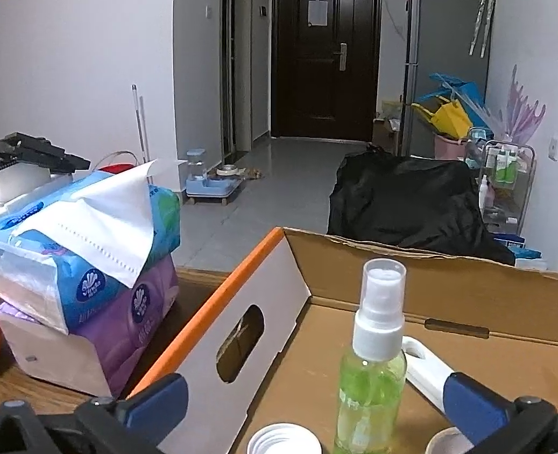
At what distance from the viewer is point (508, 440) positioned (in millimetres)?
65

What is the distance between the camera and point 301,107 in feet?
14.539

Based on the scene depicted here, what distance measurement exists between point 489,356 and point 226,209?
2378 millimetres

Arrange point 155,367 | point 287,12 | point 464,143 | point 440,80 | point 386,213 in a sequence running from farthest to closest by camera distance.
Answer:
point 287,12 > point 440,80 > point 464,143 > point 386,213 > point 155,367

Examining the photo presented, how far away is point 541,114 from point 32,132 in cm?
330.9

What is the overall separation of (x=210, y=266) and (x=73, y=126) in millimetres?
1632

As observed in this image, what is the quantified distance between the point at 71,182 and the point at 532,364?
1.359 feet

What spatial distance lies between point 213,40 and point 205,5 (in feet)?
1.067

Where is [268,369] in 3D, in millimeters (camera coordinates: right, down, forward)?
(-8, 103, 279)

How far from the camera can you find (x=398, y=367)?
0.167 meters

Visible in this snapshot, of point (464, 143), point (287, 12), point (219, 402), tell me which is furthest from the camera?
point (287, 12)

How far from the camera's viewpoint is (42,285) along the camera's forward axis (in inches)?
8.40

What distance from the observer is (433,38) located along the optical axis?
2.339 meters

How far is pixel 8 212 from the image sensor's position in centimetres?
26.6

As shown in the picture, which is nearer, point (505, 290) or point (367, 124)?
point (505, 290)

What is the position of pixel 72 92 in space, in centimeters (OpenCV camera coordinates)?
(-147.3, -98.4, 248.3)

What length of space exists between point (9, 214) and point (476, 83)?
2.798 m

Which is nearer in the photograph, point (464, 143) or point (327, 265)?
point (327, 265)

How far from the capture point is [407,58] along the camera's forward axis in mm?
2469

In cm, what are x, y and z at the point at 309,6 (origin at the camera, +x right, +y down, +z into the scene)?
(27.3, -244.3, 394.6)

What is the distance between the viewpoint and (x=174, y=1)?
2182mm

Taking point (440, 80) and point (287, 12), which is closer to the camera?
point (440, 80)

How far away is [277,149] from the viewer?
3.992 m
